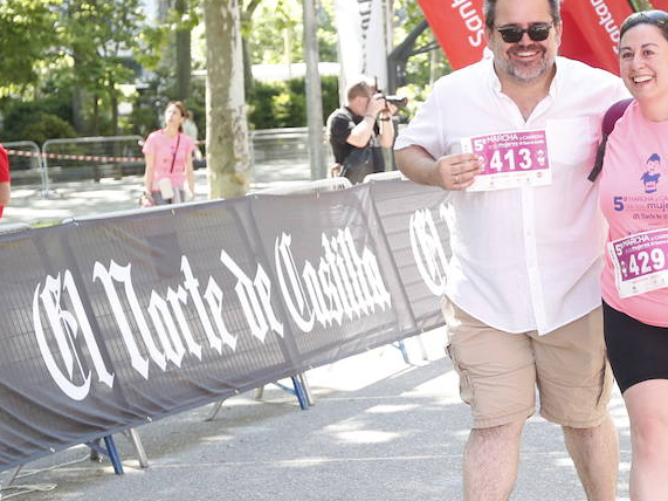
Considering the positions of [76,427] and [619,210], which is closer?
[619,210]

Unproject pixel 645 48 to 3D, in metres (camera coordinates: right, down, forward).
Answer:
(0.91, -0.60, 5.83)

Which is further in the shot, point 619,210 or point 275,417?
point 275,417

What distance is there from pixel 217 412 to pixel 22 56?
37.3 meters

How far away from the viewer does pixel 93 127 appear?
51662 mm

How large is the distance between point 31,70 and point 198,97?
22.8 ft

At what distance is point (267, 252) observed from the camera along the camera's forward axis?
36.3 feet

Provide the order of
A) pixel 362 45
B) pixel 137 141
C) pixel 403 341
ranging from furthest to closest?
pixel 137 141 > pixel 362 45 > pixel 403 341

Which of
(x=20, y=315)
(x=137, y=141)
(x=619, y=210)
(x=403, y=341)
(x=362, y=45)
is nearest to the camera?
(x=619, y=210)

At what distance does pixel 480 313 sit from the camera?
242 inches

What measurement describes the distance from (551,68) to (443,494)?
8.44ft

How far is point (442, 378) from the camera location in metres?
11.9

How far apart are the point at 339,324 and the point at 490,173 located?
576 cm

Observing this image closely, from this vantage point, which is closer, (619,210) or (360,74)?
(619,210)

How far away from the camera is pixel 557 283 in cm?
610

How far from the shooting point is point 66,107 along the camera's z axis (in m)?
54.7

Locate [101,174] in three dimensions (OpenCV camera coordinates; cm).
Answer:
(-514, -167, 4487)

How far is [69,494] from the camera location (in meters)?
8.99

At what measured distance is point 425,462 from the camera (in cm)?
899

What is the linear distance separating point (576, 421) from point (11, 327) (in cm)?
332

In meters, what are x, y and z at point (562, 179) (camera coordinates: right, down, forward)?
(0.70, -0.22, 6.11)

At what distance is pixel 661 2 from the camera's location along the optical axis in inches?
1047

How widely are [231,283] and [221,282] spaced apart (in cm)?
10
